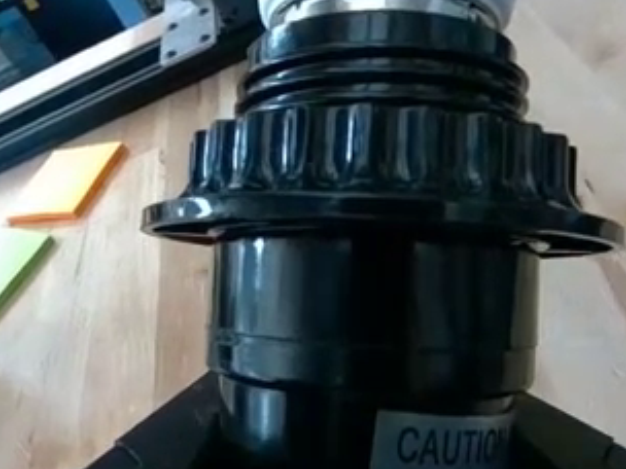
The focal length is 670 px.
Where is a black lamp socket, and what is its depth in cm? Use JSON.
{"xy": [371, 311], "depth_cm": 7.2}
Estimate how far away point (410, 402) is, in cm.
7.2
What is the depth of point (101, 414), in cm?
33.6
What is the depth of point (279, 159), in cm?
7.4
